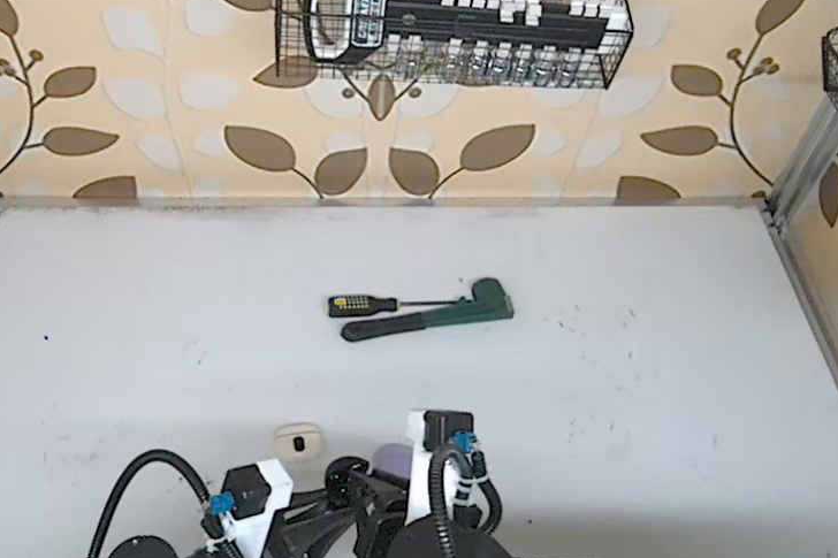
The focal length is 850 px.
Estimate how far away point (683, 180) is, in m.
1.23
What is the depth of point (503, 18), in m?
0.83
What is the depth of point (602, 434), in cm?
99.3
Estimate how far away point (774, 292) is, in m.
1.13
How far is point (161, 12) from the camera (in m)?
1.02
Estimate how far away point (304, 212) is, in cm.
122.7
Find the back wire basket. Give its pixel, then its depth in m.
(509, 8), 0.826 m
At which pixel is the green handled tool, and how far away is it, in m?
(488, 300), 1.104 m
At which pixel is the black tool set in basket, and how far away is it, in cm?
(488, 23), 83.8 cm
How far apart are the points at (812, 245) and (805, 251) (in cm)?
1.2
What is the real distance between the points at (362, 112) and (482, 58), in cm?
27.8
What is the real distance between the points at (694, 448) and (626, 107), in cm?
45.8
